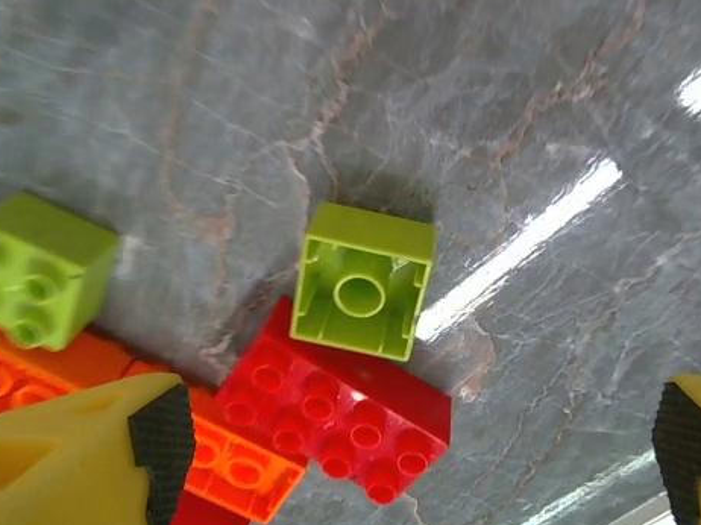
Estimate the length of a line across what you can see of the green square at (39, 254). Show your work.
True size ~ 3.6 cm
Opposite edges: (6, 330), (60, 208)
Apparent size = sqrt((60 - 6)**2 + (330 - 208)**2) = 133 px
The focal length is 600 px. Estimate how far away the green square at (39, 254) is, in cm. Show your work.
Distance from the camera = focal length * true size / apparent size = 600 * 3.6 / 133 = 16.2 cm
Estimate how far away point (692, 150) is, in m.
0.150
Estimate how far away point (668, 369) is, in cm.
17.7
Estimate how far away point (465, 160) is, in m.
0.156
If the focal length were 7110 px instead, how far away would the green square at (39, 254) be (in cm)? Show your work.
Distance from the camera = focal length * true size / apparent size = 7110 * 3.6 / 133 = 192.5 cm
